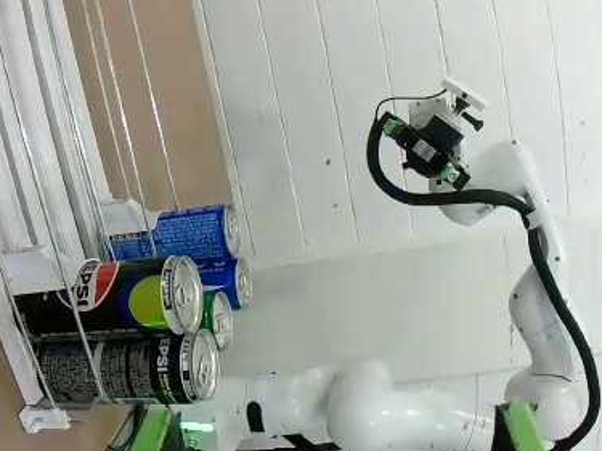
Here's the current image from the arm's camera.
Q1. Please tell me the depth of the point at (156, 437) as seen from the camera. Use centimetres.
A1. 11.7 cm from the camera.

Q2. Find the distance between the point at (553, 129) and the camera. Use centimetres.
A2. 177.6 cm or so.

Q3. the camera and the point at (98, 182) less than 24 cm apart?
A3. no

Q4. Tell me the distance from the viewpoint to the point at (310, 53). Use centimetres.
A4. Around 181.9 cm.

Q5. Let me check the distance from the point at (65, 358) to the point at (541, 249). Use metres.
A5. roughly 0.728 m

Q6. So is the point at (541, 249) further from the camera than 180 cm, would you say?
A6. no

